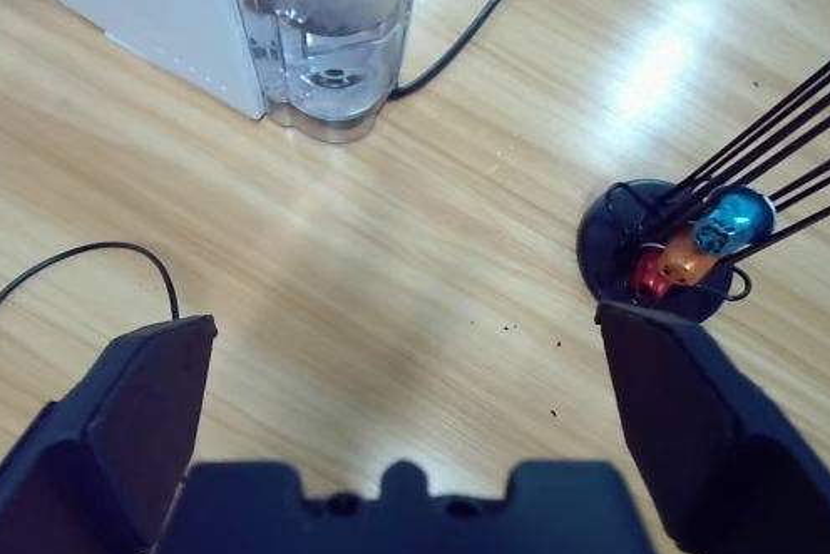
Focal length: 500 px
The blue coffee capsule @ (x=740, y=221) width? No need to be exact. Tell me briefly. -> Best guess: 24 millimeters.
